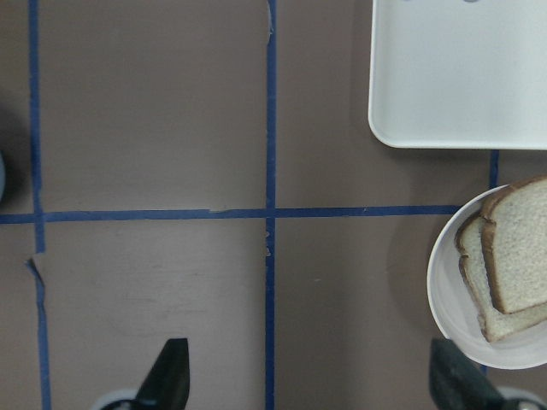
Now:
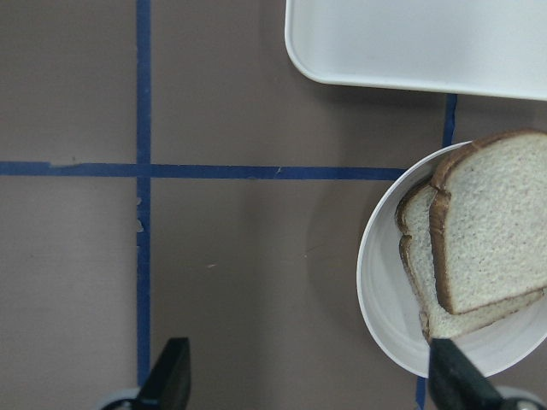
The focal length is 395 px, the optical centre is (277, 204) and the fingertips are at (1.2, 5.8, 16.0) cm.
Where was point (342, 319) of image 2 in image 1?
[417, 320]
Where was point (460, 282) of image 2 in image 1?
[508, 288]
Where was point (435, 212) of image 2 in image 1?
[485, 236]
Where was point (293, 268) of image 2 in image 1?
[377, 281]
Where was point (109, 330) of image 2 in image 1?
[247, 326]
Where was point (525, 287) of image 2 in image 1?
out of view
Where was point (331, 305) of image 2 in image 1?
[408, 309]
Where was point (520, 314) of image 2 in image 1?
out of view
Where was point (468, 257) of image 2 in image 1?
[514, 269]
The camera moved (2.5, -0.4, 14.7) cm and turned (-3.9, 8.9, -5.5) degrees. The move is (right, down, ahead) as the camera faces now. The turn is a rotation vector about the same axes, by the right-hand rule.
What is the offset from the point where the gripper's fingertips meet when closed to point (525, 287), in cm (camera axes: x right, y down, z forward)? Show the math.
Match in image 1: out of view, so can't triangulate
Estimated depth ≈ 29.0 cm
Right of the camera = (x − centre x) × depth / focal length = (525 − 277) × 29.0 / 395 = 18.2 cm
Down from the camera = (y − centre y) × depth / focal length = (287 − 204) × 29.0 / 395 = 6.1 cm
Offset = (right, down, depth) − fingertips = (18.2, 6.1, 29.0) − (1.2, 5.8, 16.0) = (17.0, 0.3, 13.0) cm
Between the fingers? no
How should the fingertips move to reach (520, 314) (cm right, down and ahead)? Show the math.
Match in image 1: out of view, so can't triangulate
Estimated depth ≈ 32.6 cm
Right of the camera ≈ 20.2 cm
Down from the camera ≈ 9.2 cm
Offset = (right, down, depth) − fingertips = (20.2, 9.2, 32.6) − (1.2, 5.8, 16.0) = (19.0, 3.4, 16.6) cm
Between the fingers? no
